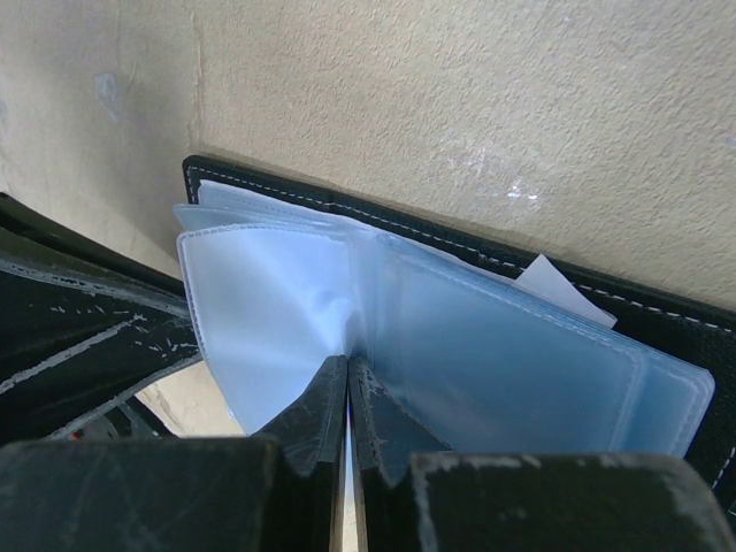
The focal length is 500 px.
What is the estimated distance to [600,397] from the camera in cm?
9.9

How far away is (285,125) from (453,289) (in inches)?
2.44

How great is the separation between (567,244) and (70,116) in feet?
0.650

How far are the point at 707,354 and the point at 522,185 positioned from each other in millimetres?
45

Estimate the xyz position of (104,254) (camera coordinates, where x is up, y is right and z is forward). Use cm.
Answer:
(0.6, -7.9, 14.7)

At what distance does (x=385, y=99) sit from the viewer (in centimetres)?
11.1

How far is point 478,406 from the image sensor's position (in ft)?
0.389

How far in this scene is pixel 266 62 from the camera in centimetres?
12.7

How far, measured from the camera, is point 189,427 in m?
0.257

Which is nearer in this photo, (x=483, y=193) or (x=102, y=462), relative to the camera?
(x=102, y=462)

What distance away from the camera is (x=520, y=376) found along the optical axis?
10.9cm

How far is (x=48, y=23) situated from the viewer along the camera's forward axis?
181 mm

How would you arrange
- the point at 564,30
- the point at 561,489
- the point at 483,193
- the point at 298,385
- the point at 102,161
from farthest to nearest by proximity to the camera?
1. the point at 102,161
2. the point at 298,385
3. the point at 483,193
4. the point at 564,30
5. the point at 561,489

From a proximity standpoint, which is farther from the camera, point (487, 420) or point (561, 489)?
point (487, 420)

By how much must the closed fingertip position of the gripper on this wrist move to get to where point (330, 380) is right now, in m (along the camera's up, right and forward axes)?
(0.004, -0.003, -0.032)

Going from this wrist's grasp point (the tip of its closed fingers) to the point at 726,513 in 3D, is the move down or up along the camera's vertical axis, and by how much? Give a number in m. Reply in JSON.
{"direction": "down", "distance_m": 0.019}

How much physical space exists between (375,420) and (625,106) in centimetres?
6.9

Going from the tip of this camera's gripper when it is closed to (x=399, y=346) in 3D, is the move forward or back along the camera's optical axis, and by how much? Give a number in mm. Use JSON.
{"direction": "back", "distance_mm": 18}

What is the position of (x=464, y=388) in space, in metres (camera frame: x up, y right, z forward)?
(-0.027, 0.023, 0.120)

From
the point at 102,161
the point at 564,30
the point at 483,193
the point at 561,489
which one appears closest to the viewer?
the point at 561,489

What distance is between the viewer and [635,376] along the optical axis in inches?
3.69

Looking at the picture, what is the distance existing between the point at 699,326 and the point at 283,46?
0.354 feet

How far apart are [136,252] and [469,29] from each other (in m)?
0.171

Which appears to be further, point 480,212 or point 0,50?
point 0,50

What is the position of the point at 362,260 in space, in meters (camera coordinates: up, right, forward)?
(0.004, -0.001, 0.129)

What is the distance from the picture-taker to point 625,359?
94mm

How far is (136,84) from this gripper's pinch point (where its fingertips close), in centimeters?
11.8
